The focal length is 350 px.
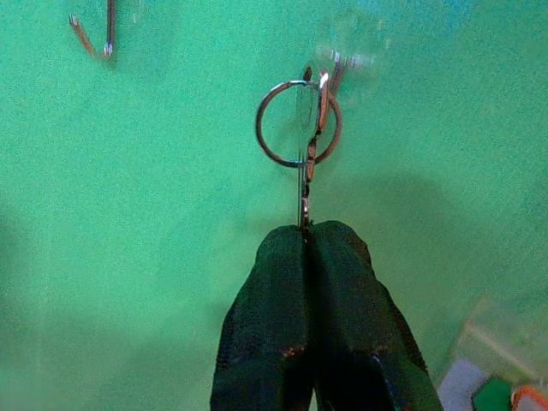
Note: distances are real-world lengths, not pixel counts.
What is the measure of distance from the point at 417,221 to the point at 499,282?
0.032 m

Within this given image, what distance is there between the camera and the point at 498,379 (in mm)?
115

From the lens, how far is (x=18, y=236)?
0.192m

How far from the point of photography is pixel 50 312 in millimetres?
201

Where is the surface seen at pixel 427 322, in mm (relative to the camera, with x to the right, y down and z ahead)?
(54, 43, 122)

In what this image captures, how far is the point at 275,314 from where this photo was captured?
64mm

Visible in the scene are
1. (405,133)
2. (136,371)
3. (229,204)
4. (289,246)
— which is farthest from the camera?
(136,371)

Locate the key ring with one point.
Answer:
(299, 123)

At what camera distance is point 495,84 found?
9.8cm

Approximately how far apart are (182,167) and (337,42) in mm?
74

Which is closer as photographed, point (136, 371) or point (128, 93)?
point (128, 93)

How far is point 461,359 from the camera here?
12.1 centimetres

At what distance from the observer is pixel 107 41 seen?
13.3 cm

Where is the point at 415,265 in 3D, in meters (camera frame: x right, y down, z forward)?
(0.048, 0.022, 0.118)

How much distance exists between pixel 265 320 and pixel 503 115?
0.294 feet

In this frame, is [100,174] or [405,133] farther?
[100,174]

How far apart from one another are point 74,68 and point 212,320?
12.4 centimetres

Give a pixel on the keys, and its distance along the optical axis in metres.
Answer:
(302, 193), 0.115 metres

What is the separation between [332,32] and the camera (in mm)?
107
